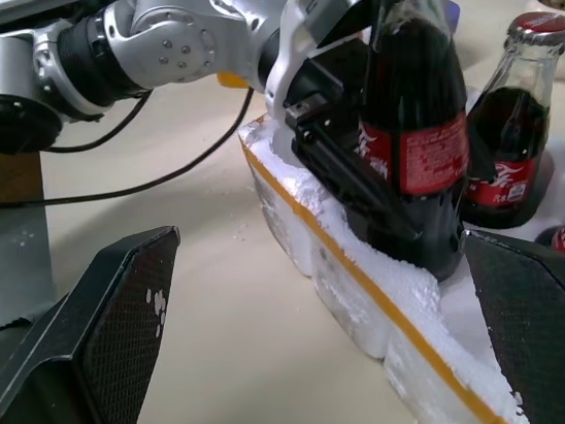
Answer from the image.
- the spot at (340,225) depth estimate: 24.0 cm
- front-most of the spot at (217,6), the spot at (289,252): The spot at (217,6)
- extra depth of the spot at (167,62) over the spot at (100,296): 18.8 cm
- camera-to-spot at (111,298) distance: 6.3 cm
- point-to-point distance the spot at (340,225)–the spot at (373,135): 6.3 cm
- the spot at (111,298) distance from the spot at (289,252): 27.4 cm
